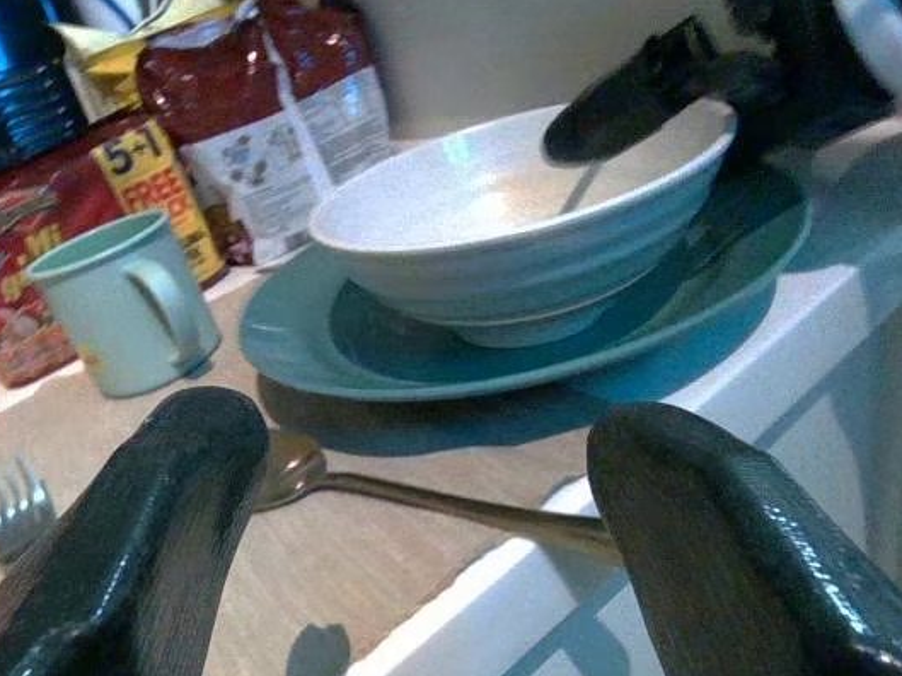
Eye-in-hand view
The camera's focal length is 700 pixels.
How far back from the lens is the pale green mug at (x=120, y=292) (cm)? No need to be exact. In camera coordinates, the pale green mug at (x=120, y=292) has a depth of 35 centimeters.
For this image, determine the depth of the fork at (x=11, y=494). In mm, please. In camera coordinates, the fork at (x=11, y=494) has a depth of 315 millimeters.
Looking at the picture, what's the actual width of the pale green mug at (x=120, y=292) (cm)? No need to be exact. From the image, the width of the pale green mug at (x=120, y=292) is estimated at 7 centimeters.
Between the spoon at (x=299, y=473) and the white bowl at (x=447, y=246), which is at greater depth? In terms of distance to the camera, between the spoon at (x=299, y=473) and the white bowl at (x=447, y=246) the larger belongs to the spoon.
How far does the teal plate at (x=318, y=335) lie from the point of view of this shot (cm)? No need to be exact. Along the camera's viewing axis, the teal plate at (x=318, y=335) is 31 centimeters out.
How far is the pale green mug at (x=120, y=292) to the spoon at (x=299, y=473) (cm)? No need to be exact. distance from the pale green mug at (x=120, y=292) to the spoon at (x=299, y=473) is roughly 15 centimeters
